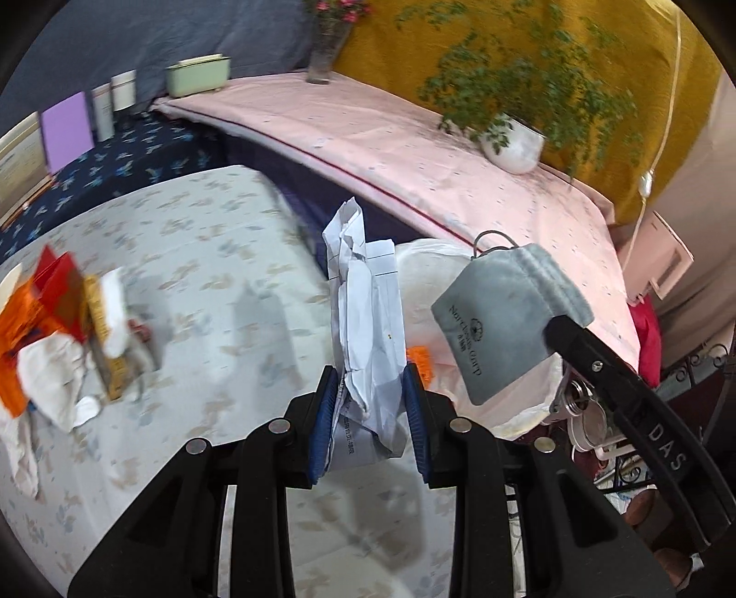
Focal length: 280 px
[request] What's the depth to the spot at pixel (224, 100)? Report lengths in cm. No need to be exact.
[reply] approx. 54 centimetres
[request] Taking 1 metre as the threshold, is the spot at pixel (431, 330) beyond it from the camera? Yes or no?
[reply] no
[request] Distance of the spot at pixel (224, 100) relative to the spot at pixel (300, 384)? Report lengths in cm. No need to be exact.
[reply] approx. 75 centimetres
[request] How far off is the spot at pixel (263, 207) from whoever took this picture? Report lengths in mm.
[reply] approx. 345 millimetres
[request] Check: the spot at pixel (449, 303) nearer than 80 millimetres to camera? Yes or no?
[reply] no
